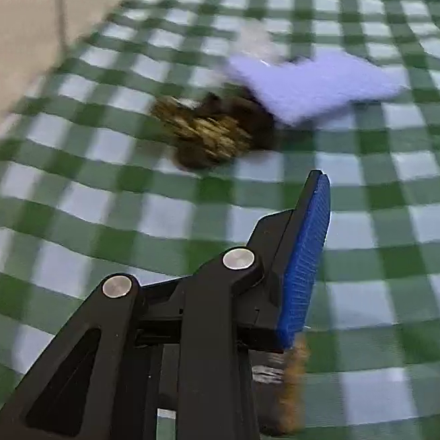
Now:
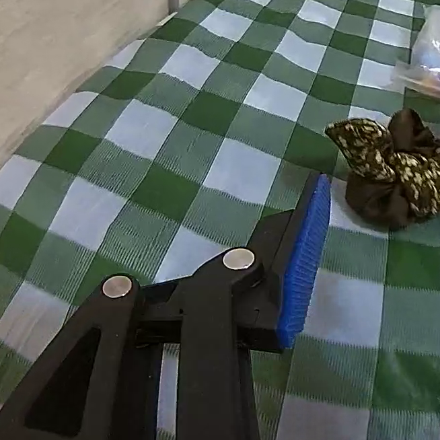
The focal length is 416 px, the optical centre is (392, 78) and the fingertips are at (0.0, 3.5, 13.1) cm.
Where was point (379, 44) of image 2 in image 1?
[208, 55]
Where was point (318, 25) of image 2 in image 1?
[164, 48]
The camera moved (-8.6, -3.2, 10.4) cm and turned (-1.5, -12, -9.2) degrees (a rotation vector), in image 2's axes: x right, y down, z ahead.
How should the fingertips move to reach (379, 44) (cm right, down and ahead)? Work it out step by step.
Match in image 1: (208, 55)
Lens distortion: too large to triangulate
Estimated depth ~ 32.4 cm
Right of the camera = (x - centre x) * depth / focal length = (379 - 392) * 32.4 / 416 = -1.0 cm
Down from the camera = (y - centre y) * depth / focal length = (44 - 78) * 32.4 / 416 = -2.6 cm
From the fingertips = (right, down, depth) - fingertips = (-1.0, -2.6, 32.4) - (0.0, 3.5, 13.1) = (-1.0, -6.1, 19.3) cm
Between the fingers? no
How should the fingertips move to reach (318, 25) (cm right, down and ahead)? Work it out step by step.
Match in image 1: (164, 48)
Lens distortion: too large to triangulate
Estimated depth ~ 32.0 cm
Right of the camera ~ -5.8 cm
Down from the camera ~ -4.2 cm
From the fingertips = (right, down, depth) - fingertips = (-5.8, -4.2, 32.0) - (0.0, 3.5, 13.1) = (-5.8, -7.7, 18.9) cm
Between the fingers? no
